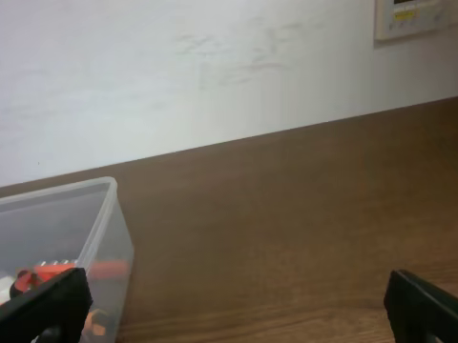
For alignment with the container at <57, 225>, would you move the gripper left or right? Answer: The container at <57, 225>? left.
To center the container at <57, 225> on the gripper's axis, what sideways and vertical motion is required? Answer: Move the gripper 20.4 cm left and 13.3 cm down.
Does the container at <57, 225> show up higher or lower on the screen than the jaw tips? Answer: In the 2D image, the container at <57, 225> appears higher than the jaw tips.
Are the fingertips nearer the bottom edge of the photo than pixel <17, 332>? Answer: No.
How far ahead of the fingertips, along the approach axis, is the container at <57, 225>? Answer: 22.2 cm ahead.
